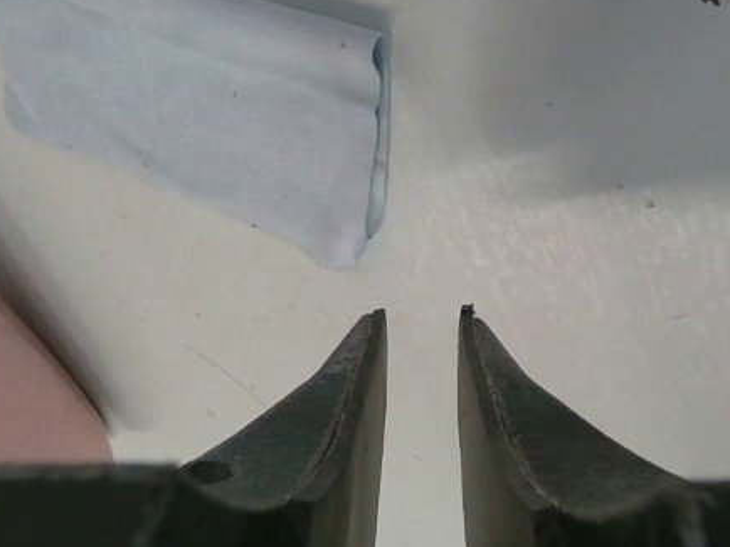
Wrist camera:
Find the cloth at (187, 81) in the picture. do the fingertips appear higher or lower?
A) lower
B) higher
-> A
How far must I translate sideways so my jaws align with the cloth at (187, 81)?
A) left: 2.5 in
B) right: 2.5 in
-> A
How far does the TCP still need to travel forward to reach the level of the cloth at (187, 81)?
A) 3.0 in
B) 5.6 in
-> A
